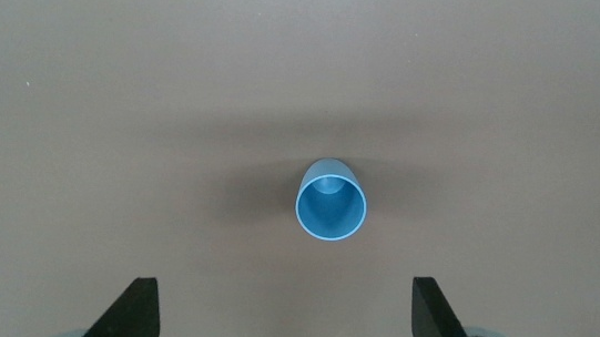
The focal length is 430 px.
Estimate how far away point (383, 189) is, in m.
0.579
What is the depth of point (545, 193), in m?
0.582
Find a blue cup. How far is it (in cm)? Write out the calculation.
Location: (331, 200)
Endpoints: (331, 159), (331, 241)
Size in pixels = 241 - 159 = 82 px
Real size ≈ 10.1 cm
Depth = focal length × real size / size in pixels = 430 × 10.1 / 82 = 53.0 cm
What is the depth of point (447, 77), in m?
0.544
